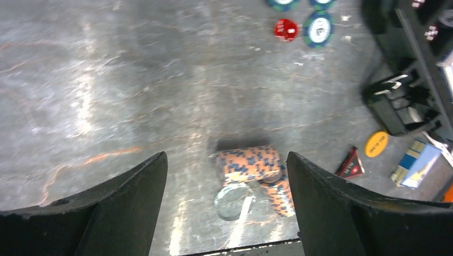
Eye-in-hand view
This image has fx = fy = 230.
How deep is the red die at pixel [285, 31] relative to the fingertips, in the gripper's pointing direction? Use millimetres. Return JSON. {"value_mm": 145}
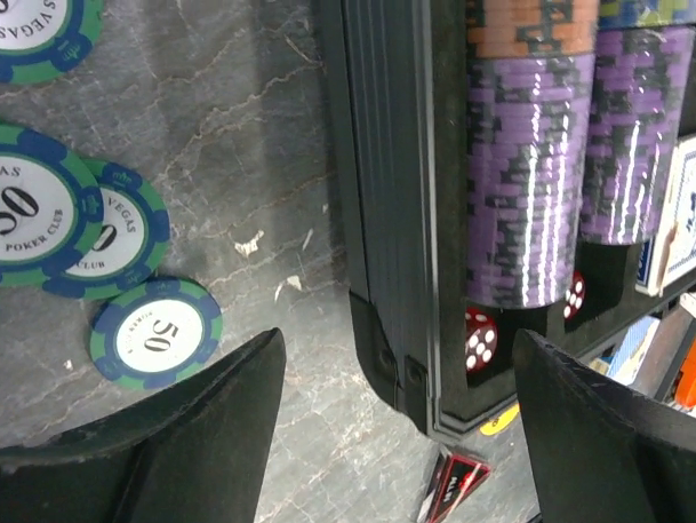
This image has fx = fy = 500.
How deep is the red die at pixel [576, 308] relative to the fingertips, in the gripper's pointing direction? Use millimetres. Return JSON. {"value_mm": 39}
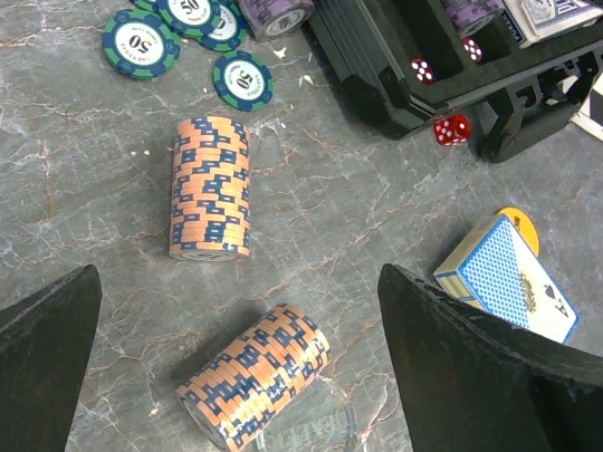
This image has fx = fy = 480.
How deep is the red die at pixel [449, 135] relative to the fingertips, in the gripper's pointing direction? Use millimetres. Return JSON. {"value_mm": 185}
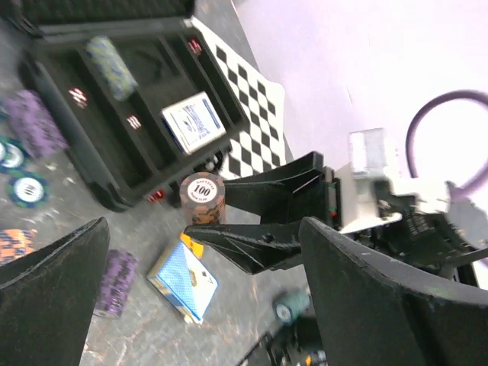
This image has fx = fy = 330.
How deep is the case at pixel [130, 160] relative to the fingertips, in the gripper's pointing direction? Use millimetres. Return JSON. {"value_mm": 204}
